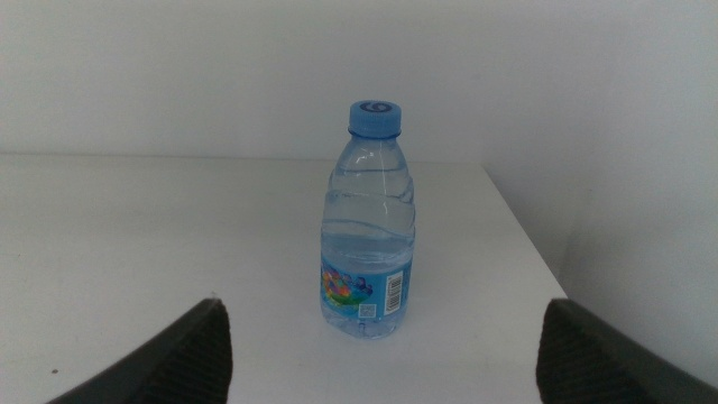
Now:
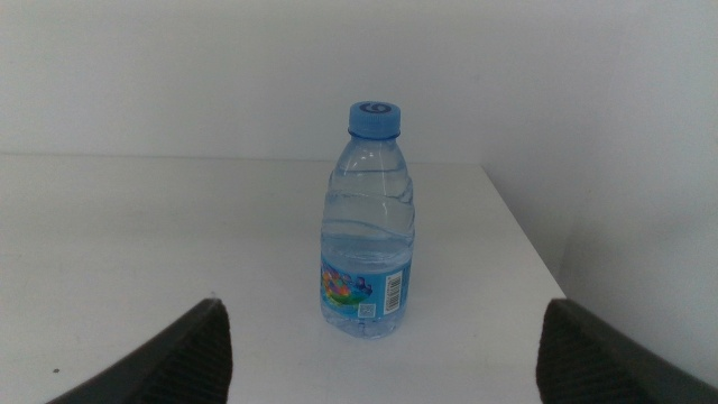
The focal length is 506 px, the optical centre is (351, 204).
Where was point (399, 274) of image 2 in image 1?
[400, 274]
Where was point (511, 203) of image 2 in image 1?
[511, 202]
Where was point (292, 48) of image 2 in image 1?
[292, 47]
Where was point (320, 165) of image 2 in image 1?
[320, 164]
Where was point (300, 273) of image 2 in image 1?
[300, 273]
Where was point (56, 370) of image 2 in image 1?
[55, 371]
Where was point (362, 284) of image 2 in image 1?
[363, 284]
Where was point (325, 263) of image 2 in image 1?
[326, 263]
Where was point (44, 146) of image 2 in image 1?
[43, 145]
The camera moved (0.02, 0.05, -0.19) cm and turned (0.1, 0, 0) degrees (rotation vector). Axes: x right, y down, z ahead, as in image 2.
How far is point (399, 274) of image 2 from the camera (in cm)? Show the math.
Same point in image 1: (400, 274)
Lens distortion: small
Without the rotation = (400, 274) rotated by (-0.1, 0, 0) degrees = (400, 275)
Disparity in x = 400 - 399 = 1 px, too small to triangulate
Depth: about 34.4 cm
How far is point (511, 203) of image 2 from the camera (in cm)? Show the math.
Same point in image 1: (511, 202)
Lens distortion: small
Without the rotation = (511, 202) rotated by (-0.1, 0, 0) degrees = (511, 203)
Disparity in x = 511 - 511 = 0 px, too small to triangulate
Depth: about 68.2 cm
